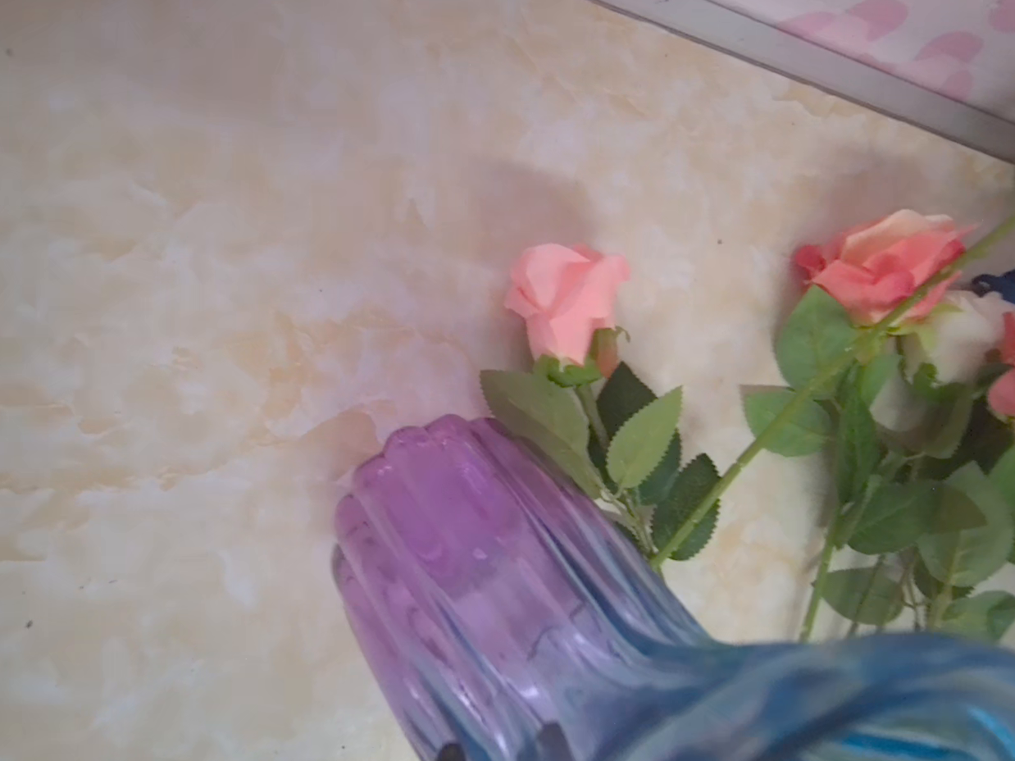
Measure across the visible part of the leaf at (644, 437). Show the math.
True size ≈ 4.9 cm
Endpoints: (614, 479), (680, 389)
Size in pixels = √((680 − 614)² + (479 − 389)²) = 112 px
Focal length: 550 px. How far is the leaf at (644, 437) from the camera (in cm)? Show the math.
Depth = focal length × true size ÷ size in pixels = 550 × 4.9 ÷ 112 = 24.1 cm
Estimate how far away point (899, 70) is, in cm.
33.0
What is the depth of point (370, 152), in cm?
25.4
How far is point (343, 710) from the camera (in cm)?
26.7
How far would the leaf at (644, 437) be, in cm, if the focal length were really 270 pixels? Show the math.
Depth = focal length × true size ÷ size in pixels = 270 × 4.9 ÷ 112 = 11.8 cm
